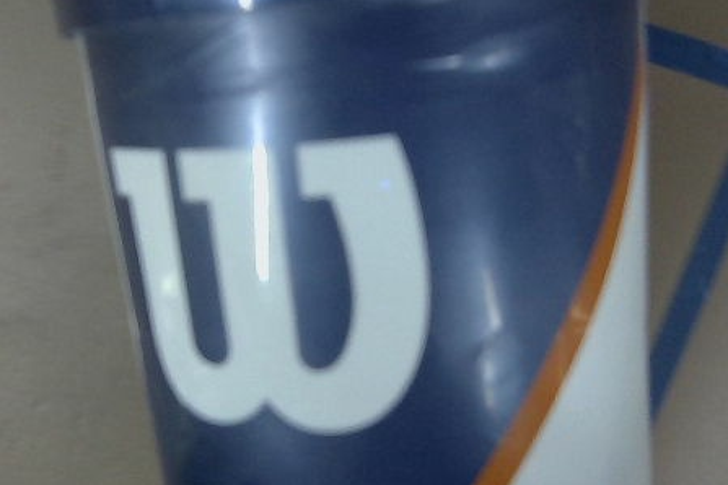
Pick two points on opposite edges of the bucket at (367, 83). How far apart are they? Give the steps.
Physical span ≈ 7.3 cm
Edge pixels: (116, 227), (644, 227)
Apparent span = 644 − 116 = 528 px
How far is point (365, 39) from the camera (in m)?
0.087
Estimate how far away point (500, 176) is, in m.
0.092
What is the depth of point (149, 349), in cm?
10.9
